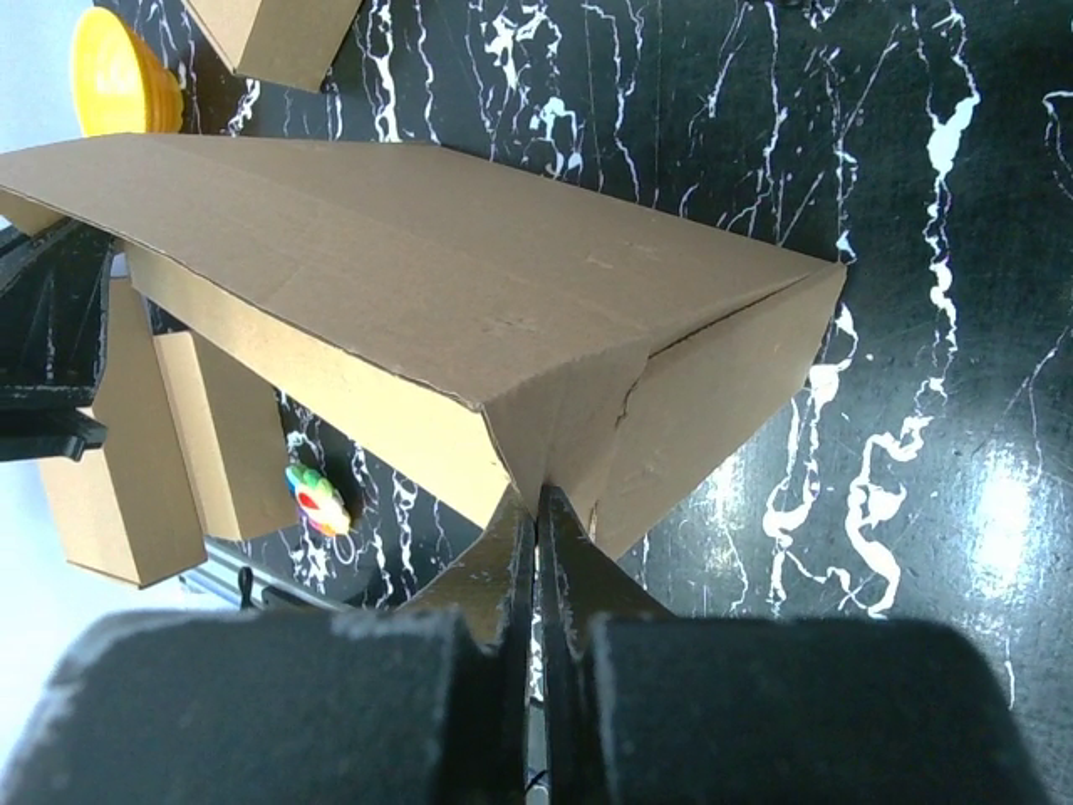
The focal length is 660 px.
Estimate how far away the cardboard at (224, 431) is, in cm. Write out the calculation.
Actual span ≈ 8.9 cm
Edges: (179, 443), (278, 418)
Apparent span = √((278 − 179)² + (443 − 418)²) = 102 px
Depth = focal length × actual span / apparent span = 660 × 8.9 / 102 = 57.6 cm
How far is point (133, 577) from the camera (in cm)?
55.7
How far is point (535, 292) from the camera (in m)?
0.168
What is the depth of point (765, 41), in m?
0.284
